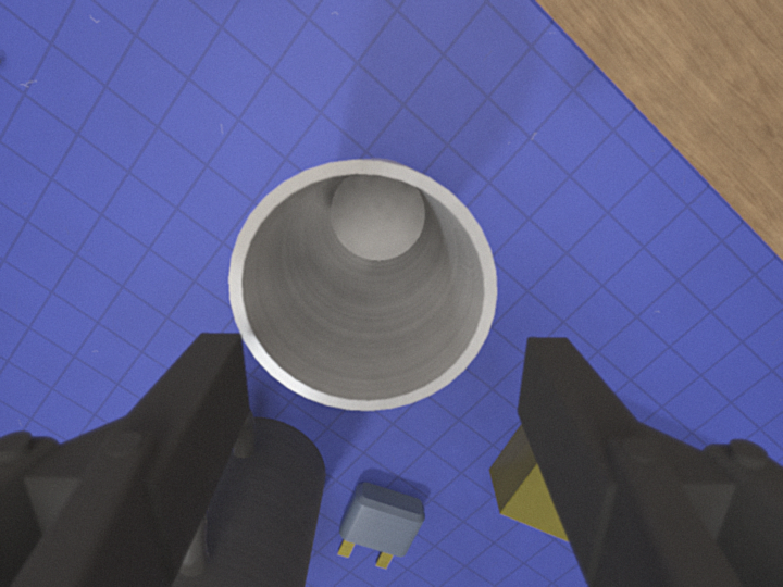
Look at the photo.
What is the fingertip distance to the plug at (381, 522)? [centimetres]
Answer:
17
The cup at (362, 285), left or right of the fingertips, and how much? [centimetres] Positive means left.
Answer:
1
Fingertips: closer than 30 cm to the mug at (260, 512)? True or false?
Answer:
true
